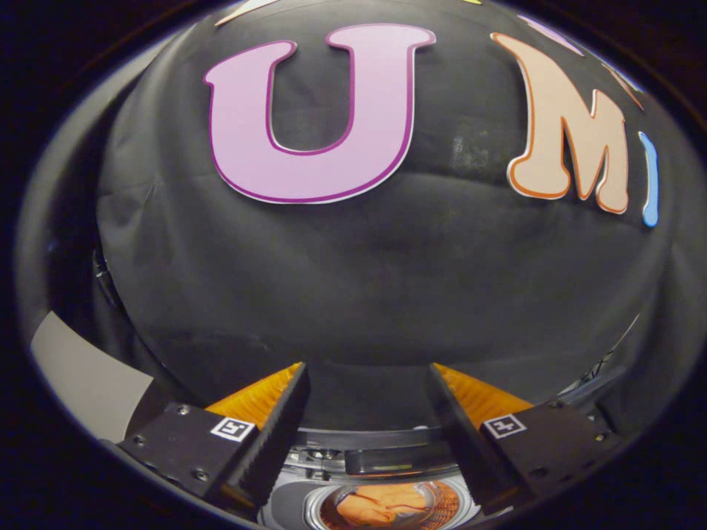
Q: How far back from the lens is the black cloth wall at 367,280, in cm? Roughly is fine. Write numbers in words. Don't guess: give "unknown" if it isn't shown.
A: thirty-two centimetres
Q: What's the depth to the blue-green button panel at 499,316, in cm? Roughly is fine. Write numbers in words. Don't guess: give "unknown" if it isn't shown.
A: unknown
